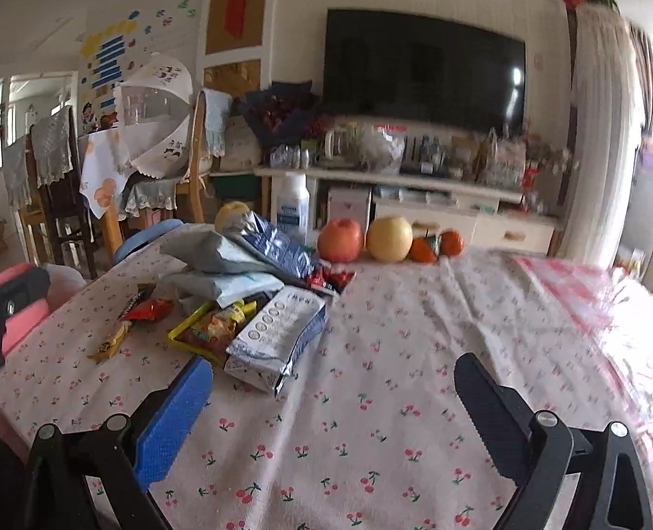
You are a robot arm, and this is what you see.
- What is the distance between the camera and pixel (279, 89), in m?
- 1.520 m
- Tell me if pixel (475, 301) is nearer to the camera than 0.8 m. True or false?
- true
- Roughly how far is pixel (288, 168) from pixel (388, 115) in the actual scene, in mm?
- 659 mm
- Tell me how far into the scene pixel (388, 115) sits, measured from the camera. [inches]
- 60.2 in
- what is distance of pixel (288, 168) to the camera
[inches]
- 58.2 in
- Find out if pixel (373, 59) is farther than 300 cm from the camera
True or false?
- false
